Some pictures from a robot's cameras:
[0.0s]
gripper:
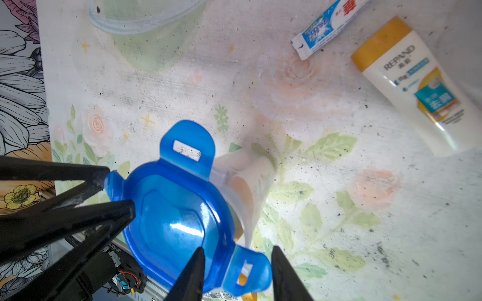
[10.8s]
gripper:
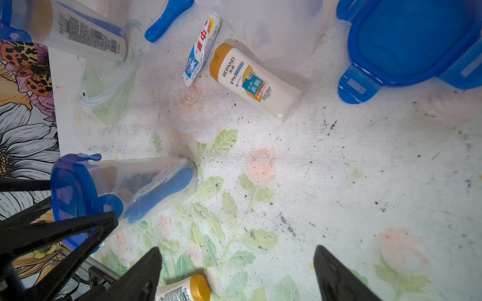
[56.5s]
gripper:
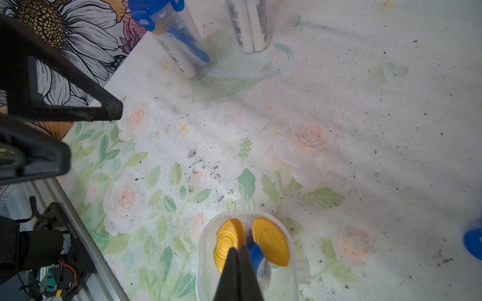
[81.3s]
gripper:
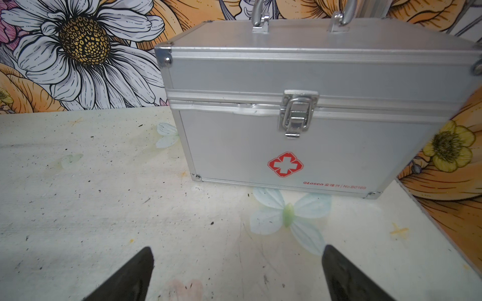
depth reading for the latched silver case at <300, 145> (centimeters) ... 17
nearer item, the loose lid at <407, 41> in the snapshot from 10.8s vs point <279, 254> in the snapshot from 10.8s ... loose lid at <407, 41> in the snapshot from 10.8s
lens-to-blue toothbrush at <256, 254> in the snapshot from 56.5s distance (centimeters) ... 14
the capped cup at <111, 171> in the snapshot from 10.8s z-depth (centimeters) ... 17
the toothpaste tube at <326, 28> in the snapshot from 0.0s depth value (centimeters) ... 17
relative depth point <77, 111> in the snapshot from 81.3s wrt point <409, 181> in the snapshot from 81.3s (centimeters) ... 22
